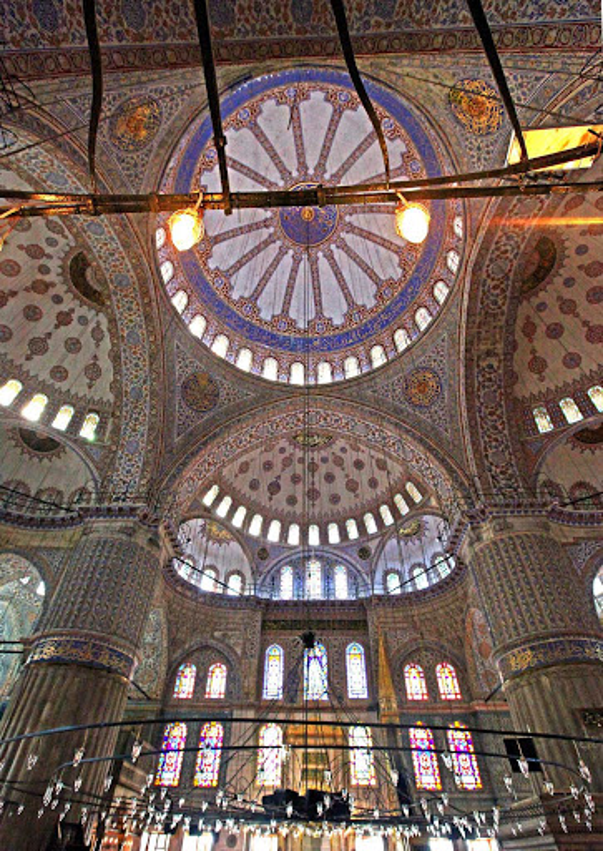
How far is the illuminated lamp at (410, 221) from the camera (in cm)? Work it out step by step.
Opposite edges: (412, 202), (412, 245)
Real size ≈ 36.6 cm
Apparent size = 245 - 202 = 43 px
Focal length ≈ 470 px
Distance = focal length * real size / apparent size = 470 * 36.6 / 43 = 400.0 cm
